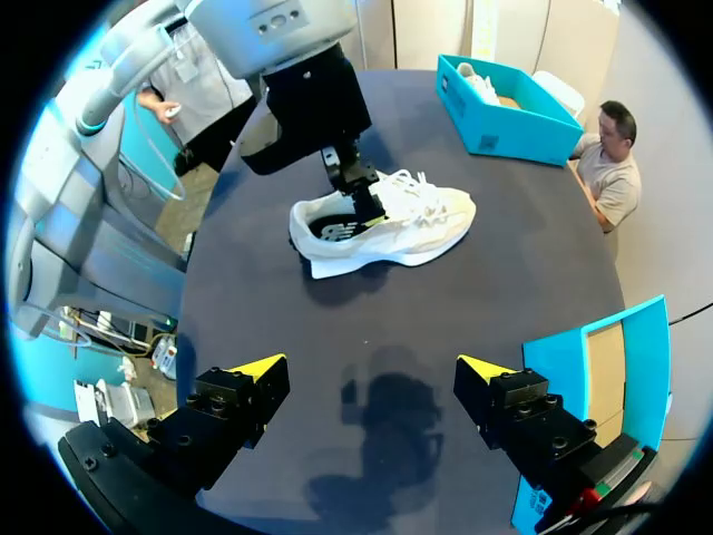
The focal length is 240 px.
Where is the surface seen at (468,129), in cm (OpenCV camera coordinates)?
(21.4, -32.1, 41.8)

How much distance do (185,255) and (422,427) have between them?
1.250 meters

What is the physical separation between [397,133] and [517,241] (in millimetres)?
366

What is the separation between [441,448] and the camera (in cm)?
26.1

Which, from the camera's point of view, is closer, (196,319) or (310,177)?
(196,319)

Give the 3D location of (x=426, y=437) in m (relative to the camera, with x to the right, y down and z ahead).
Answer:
(0.077, 0.233, 0.270)

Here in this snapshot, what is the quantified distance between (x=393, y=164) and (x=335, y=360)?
38.7cm

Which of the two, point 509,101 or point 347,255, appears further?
point 509,101

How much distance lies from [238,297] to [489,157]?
59.9 cm

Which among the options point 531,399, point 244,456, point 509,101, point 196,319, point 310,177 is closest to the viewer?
point 531,399

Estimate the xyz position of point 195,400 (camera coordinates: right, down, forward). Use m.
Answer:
(-0.065, 0.047, 0.059)

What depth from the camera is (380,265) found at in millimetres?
370

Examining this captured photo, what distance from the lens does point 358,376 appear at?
12.30 inches

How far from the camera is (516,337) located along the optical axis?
30.8 cm

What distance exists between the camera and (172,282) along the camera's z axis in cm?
58.2

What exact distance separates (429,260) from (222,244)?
40.9 cm

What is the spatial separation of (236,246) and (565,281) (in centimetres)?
63.9

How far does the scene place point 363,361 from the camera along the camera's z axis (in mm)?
319

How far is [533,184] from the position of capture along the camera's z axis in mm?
409

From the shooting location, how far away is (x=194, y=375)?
0.322 meters

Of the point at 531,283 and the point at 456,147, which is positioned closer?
the point at 531,283

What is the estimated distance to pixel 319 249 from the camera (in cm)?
30.0

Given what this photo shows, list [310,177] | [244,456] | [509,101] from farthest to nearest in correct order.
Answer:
[509,101] > [310,177] > [244,456]
